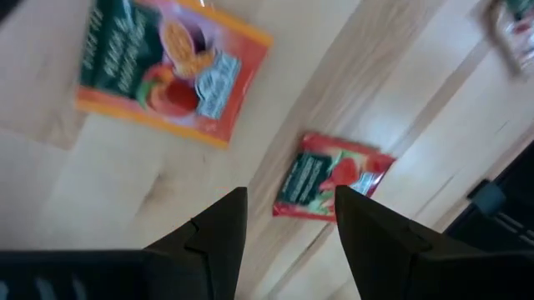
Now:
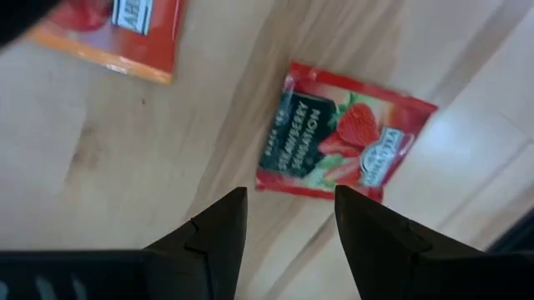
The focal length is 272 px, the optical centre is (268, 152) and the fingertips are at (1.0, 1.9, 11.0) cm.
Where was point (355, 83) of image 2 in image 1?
[345, 144]
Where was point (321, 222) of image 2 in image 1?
[314, 236]
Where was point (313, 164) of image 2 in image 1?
[313, 197]
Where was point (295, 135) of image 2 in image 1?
[304, 179]
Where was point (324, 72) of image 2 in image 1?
[326, 138]
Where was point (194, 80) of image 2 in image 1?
[241, 145]
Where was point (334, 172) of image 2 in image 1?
[327, 201]
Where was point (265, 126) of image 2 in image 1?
[282, 175]
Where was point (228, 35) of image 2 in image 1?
[266, 118]
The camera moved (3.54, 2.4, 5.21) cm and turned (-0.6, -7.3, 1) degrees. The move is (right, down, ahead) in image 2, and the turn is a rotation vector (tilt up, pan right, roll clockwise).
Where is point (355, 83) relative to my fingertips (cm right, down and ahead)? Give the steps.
Same point in image 1: (345, 144)
Lens distortion: small
Without the rotation = (345, 144) rotated by (0.6, 7.3, -1) degrees = (384, 139)
Shift in y = 139 - 83 = 56 px
Pixels from centre = 139 - 152 = -13 px
Depth = (focal length × move down - pixels from centre × move ahead) / shift = (272 × 2.4 - (-13) × 5.21) / 56 = (652.8 - (-67.73)) / 56 = 720.53 / 56 = 12.9 cm
Right of the camera = (x - centre x) × depth / focal length = (355 - 268) × 12.9 / 272 = 4.1 cm
Down from the camera = (y - centre y) × depth / focal length = (83 - 152) × 12.9 / 272 = -3.3 cm
From the fingertips = (right, down, depth) - fingertips = (4.1, -3.3, 12.9) - (1.0, 1.9, 11.0) = (3.1, -5.2, 1.9) cm
Would closing now pinch that exact spot? no
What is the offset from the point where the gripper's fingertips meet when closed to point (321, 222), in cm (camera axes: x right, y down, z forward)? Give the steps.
Same point in image 1: (314, 236)
Lens distortion: small
Without the rotation = (314, 236) rotated by (0.6, 7.3, -1) degrees = (352, 234)
Shift in x = 352 - 321 = 31 px
Pixels from centre = 352 - 268 = 84 px
Depth = (focal length × move right - pixels from centre × move ahead) / shift = (272 × 3.54 - 84 × 5.21) / 31 = (962.88 - 437.64) / 31 = 525.24 / 31 = 16.9 cm
Right of the camera = (x - centre x) × depth / focal length = (321 - 268) × 16.9 / 272 = 3.3 cm
Down from the camera = (y - centre y) × depth / focal length = (222 - 152) × 16.9 / 272 = 4.3 cm
From the fingertips = (right, down, depth) - fingertips = (3.3, 4.3, 16.9) - (1.0, 1.9, 11.0) = (2.3, 2.4, 5.9) cm
Would closing now pinch that exact spot? no
